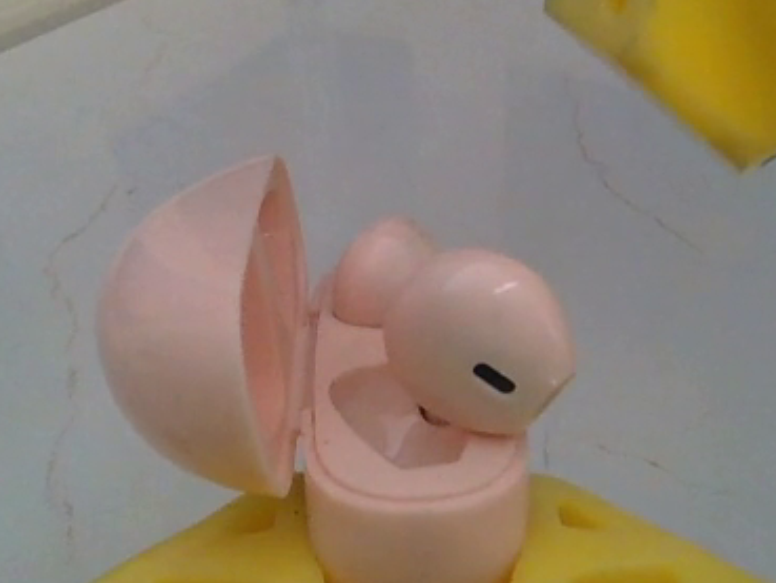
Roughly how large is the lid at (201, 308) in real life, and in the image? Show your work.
Real size ≈ 2.8 cm
Edge pixels: (201, 182), (201, 476)
Size in pixels = 476 - 182 = 294 px
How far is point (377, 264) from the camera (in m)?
0.090
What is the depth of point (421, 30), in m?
0.579
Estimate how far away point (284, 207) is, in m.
0.095
